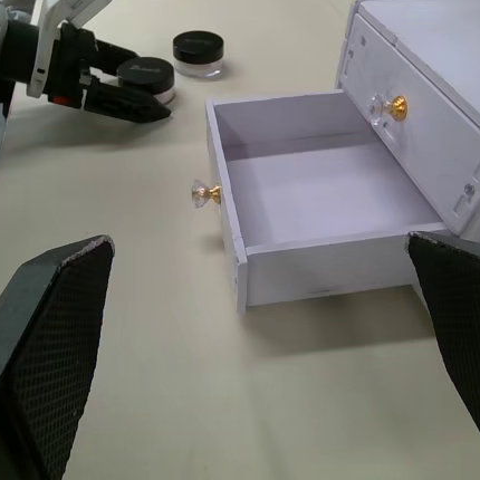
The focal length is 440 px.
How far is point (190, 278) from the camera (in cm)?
26.7
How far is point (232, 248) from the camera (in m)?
0.23
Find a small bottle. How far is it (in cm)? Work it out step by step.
Position in the image: (198, 50)
Endpoints: (173, 54), (222, 54)
Apparent span = 222 - 173 = 49 px
Physical span ≈ 4.9 cm
Depth = focal length * physical span / apparent span = 440 * 4.9 / 49 = 44.0 cm
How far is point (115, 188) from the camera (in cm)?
32.4
